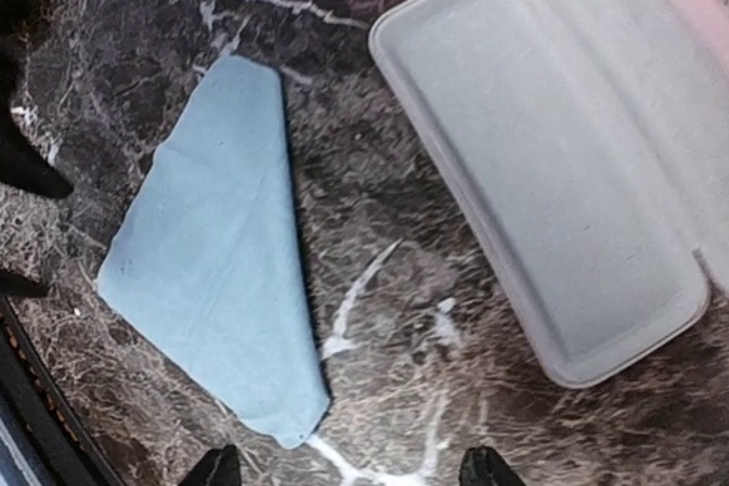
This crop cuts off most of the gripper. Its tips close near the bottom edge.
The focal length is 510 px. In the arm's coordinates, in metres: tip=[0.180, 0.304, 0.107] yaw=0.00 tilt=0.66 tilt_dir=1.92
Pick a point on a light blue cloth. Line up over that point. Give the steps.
Light blue cloth: pixel (202, 272)
Where the gripper would land: (416, 392)
Gap right in the picture ~ -0.094 m
Gap up in the picture ~ 0.047 m
Picture right, in the arm's axes = (cos(yaw), sin(yaw)) = (cos(0.00), sin(0.00)) = (1.000, 0.000)
Picture up, in the arm's axes = (-sin(yaw), cos(yaw)) = (0.000, 1.000)
Move = gap right * picture right + gap up * picture up = -0.094 * (1.000, 0.000) + 0.047 * (0.000, 1.000) = (-0.094, 0.047) m
Target = tip + move = (0.180, 0.304) + (-0.094, 0.047) = (0.086, 0.351) m
Distance to move = sqrt((-0.094)**2 + 0.047**2) = 0.105 m
Lined up before moving (within 0.02 m)? 0.105 >= 0.02, so no
